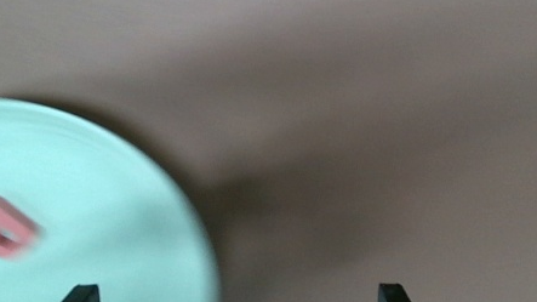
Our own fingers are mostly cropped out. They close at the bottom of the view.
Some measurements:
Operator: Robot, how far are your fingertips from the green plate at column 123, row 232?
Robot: 0.112 metres
